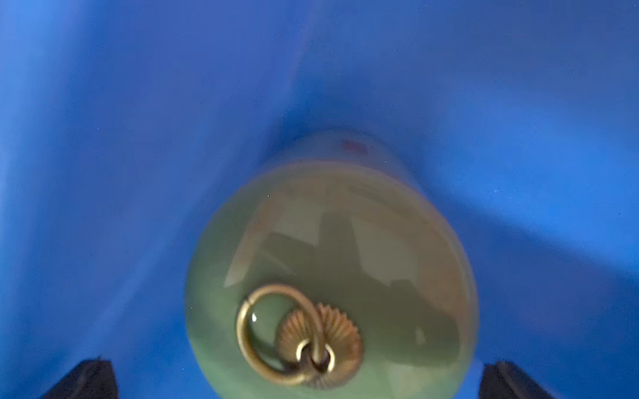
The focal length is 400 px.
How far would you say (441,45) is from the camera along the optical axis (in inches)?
6.72

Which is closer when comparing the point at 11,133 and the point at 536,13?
the point at 11,133

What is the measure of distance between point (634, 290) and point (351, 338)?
0.162 m

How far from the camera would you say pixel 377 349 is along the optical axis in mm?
106

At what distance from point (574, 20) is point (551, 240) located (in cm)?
9.0

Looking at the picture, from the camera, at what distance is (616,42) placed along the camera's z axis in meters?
0.165

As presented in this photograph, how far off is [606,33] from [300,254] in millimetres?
161

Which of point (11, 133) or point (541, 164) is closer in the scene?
point (11, 133)

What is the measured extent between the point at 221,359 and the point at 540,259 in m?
0.153

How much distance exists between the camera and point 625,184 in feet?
0.588

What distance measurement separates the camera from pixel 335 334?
0.102m

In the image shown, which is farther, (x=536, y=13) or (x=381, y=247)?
(x=536, y=13)

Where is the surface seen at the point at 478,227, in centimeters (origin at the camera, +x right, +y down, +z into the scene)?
(7.4, 1.1, 19.0)

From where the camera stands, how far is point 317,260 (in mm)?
98

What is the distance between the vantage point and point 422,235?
4.07 inches

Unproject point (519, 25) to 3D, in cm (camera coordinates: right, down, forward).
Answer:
(8.5, -6.9, 16.6)

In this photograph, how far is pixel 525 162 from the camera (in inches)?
7.11

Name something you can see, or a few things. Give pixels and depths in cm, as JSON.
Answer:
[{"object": "pale green tea canister", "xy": [330, 259], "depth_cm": 9.8}]
